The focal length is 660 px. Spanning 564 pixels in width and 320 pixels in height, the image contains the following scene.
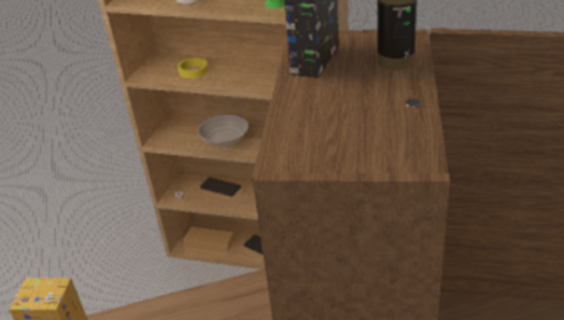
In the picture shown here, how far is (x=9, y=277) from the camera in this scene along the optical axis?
256.4cm

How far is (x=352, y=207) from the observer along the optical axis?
2.170 ft

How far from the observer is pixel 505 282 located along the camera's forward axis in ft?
3.735

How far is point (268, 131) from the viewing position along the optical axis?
726mm

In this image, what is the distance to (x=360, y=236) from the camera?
2.242 feet

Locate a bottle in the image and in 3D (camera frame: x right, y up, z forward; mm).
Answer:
(396, 9), at (136, 175, 773)

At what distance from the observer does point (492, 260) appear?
111.5cm

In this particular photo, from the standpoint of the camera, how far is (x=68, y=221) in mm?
2803
